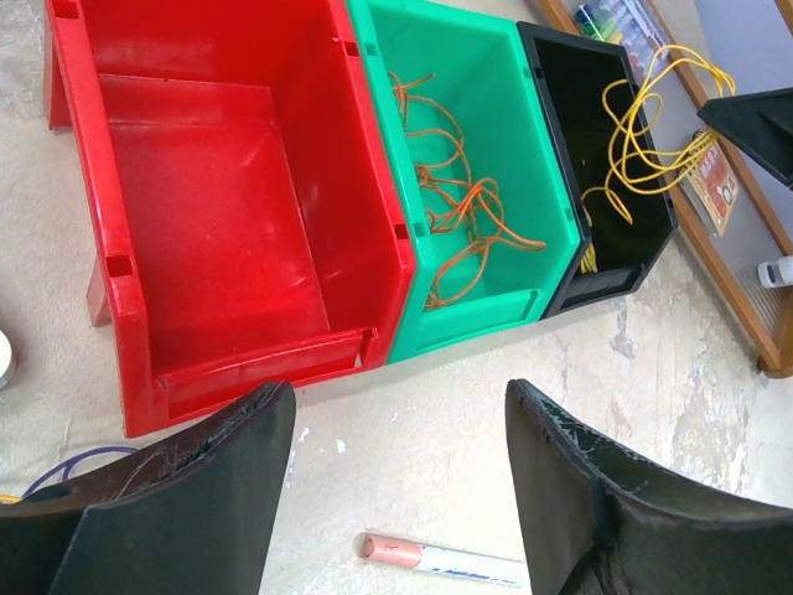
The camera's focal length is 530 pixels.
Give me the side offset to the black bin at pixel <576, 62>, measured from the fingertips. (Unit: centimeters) Right: 11.4 centimeters.
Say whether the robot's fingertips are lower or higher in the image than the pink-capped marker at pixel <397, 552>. Higher.
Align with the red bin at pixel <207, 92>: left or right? Left.
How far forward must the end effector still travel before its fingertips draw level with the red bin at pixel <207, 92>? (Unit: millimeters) 189 millimeters.
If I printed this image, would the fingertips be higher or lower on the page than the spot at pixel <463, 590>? Higher.
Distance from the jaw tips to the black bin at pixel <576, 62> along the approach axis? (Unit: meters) 0.294 meters.
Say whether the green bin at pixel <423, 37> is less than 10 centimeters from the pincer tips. Nope.
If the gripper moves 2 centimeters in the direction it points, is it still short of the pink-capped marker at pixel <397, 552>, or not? Nope.
